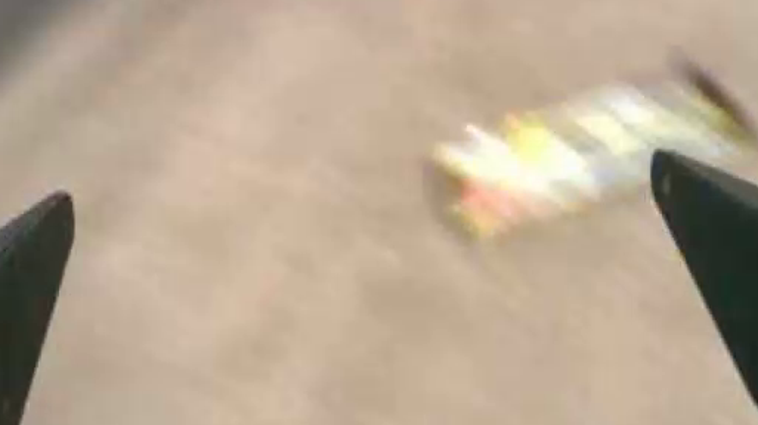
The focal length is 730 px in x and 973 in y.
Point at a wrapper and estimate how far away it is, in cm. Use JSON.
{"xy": [587, 149], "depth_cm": 51.2}
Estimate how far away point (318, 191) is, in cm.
56.7
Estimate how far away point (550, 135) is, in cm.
53.5
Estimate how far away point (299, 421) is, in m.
0.429
